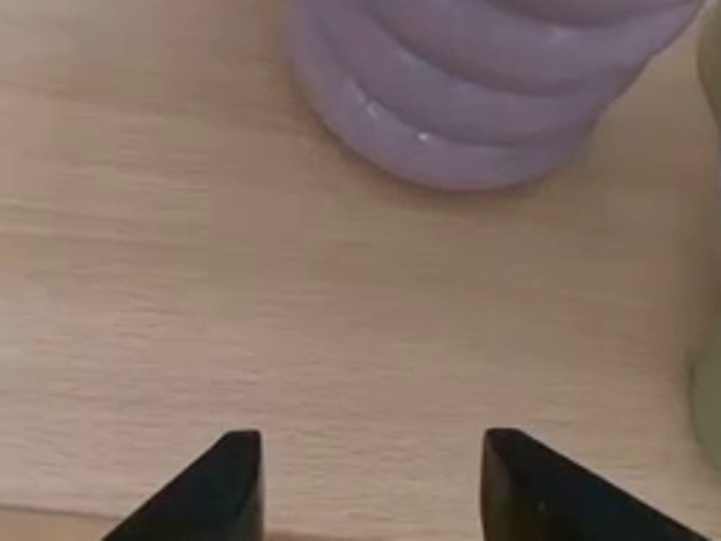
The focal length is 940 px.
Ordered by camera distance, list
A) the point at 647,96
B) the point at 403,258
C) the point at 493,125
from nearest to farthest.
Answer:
the point at 493,125
the point at 403,258
the point at 647,96

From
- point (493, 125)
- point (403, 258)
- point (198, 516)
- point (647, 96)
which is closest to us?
point (198, 516)

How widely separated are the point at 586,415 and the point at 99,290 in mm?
128

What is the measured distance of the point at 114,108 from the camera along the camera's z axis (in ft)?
0.800

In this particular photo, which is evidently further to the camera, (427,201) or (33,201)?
(427,201)

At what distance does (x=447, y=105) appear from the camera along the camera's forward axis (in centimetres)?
21.6

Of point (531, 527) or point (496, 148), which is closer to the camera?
point (531, 527)

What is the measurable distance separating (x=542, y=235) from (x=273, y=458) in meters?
0.097

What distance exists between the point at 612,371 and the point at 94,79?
0.157 meters

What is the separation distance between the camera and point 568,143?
0.819 feet

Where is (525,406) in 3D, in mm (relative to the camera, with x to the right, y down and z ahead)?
(42, 35, 245)

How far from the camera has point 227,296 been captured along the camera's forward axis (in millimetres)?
235

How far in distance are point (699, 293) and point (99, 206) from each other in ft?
0.540

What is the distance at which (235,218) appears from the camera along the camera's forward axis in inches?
9.53

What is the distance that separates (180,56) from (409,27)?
0.267 ft

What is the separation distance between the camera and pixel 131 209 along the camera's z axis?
23.6 centimetres

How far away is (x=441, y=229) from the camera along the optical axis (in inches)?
10.05

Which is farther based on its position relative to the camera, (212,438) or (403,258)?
(403,258)

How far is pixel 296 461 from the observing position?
0.740ft

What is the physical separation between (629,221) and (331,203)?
0.086 m

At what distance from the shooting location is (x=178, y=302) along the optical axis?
0.758 ft

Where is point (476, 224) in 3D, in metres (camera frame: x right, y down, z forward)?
(0.031, -0.012, 0.258)

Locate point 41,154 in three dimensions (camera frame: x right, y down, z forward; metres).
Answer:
(-0.081, -0.029, 0.235)
